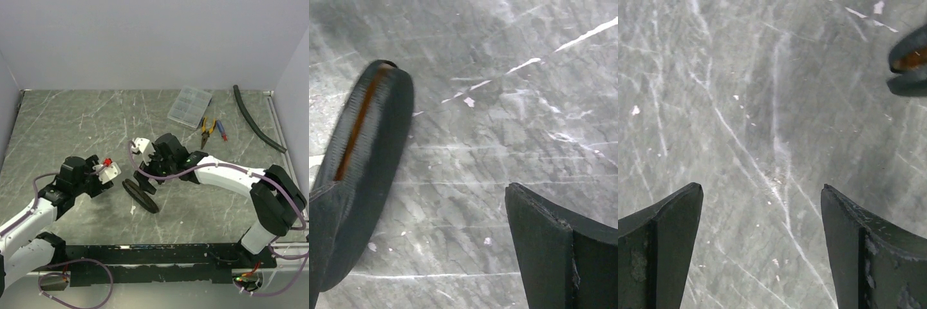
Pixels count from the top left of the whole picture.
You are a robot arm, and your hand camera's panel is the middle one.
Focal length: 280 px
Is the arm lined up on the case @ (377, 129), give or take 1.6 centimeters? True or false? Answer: false
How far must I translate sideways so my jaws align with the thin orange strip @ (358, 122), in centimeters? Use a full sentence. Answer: The left-right offset of the thin orange strip @ (358, 122) with respect to the end effector is 4.2 centimeters to the left.
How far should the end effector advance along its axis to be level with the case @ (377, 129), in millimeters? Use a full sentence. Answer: Along the tool axis, the case @ (377, 129) sits beyond the tool tip by 44 millimeters.
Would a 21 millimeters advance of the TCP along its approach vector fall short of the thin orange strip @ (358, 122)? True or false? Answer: true
